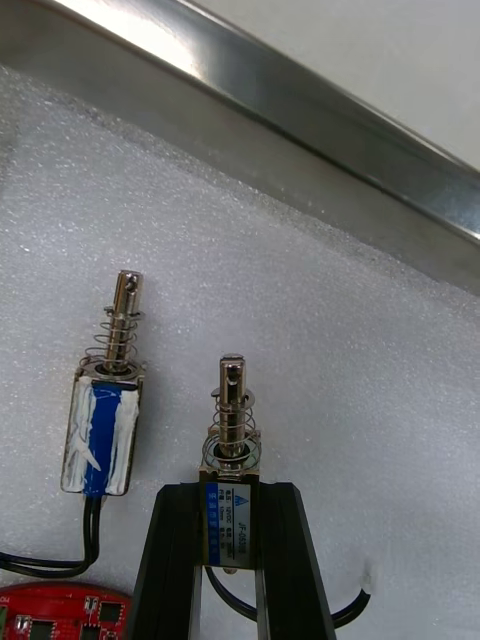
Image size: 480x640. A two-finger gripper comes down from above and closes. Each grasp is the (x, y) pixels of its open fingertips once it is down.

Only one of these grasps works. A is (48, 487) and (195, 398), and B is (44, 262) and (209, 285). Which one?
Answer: A

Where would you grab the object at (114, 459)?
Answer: [[28, 429], [181, 447]]

